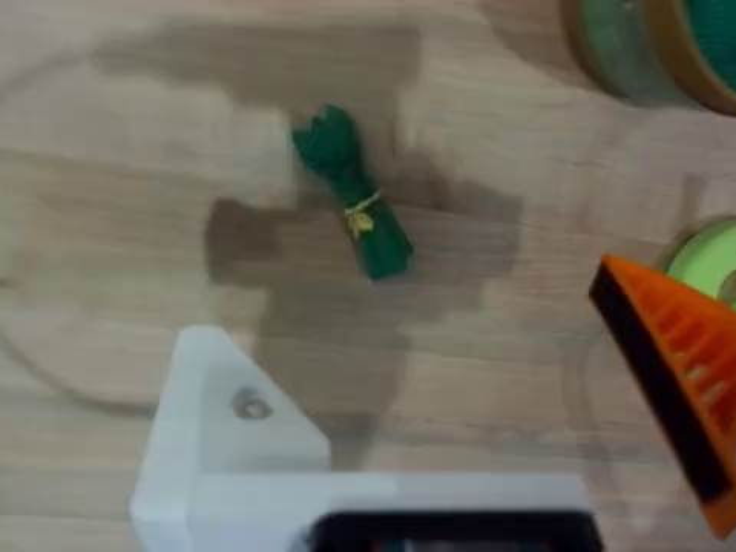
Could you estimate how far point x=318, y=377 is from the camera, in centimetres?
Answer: 34.7
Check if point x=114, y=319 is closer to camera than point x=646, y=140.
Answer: yes
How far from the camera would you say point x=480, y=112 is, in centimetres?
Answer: 34.4
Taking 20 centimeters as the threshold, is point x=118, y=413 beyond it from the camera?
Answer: yes
